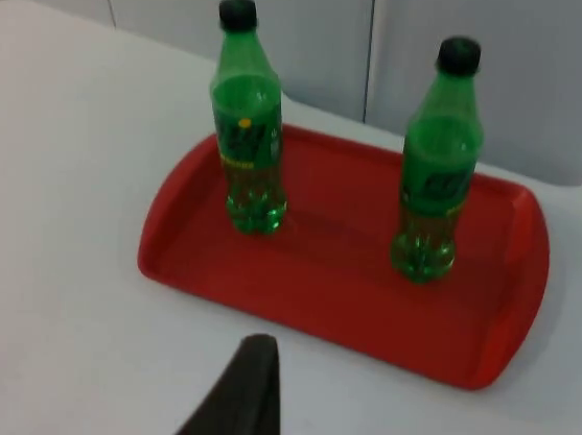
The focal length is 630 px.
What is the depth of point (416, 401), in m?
0.528
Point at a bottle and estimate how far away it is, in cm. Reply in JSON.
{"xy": [444, 135], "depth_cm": 49.3}
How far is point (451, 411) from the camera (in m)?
0.522
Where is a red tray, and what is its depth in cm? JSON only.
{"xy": [321, 278], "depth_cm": 61.4}
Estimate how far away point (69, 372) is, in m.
0.548
